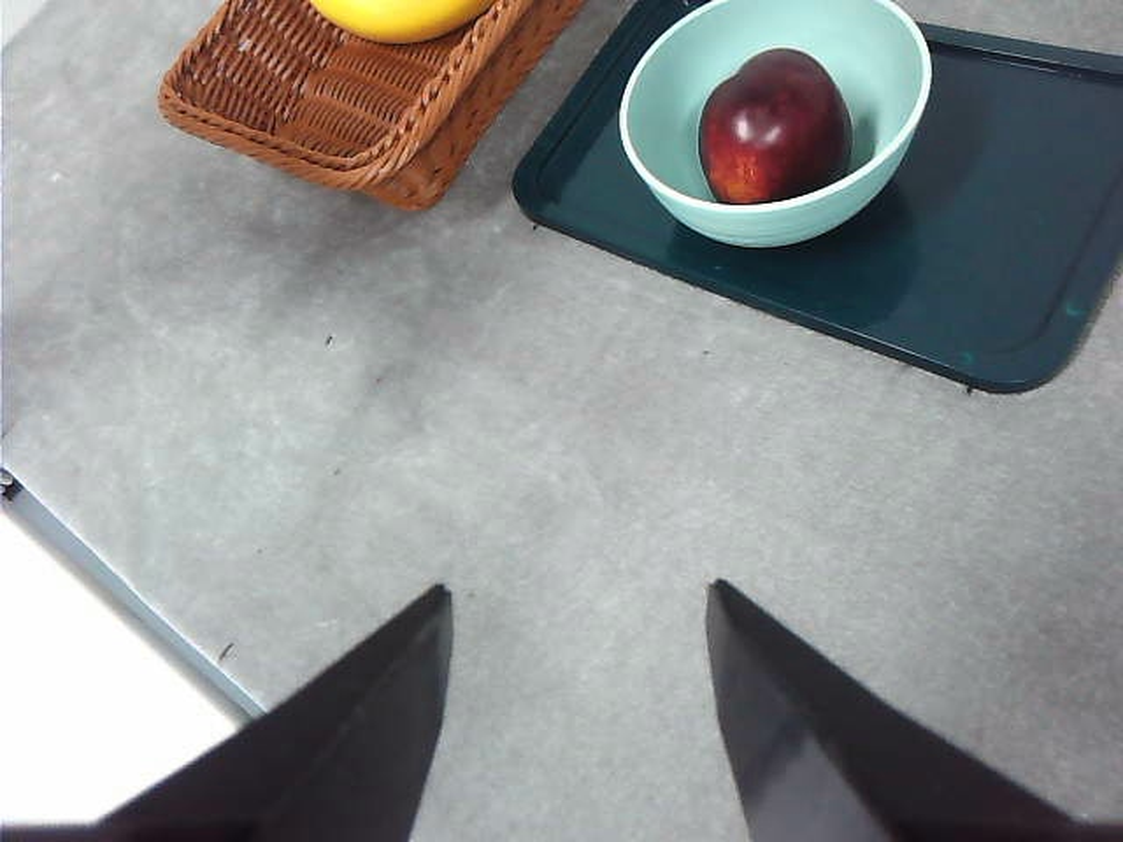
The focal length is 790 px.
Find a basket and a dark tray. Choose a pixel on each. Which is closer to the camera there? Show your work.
Basket: pixel (348, 113), depth ~ 47.0 cm
Dark tray: pixel (972, 272), depth ~ 31.6 cm
Depths: 31.6 < 47.0
Closer: dark tray
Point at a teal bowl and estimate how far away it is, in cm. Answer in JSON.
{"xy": [871, 48], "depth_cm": 32.8}
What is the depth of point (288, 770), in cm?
7.4
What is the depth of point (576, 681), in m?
0.30
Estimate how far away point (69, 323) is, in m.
0.48
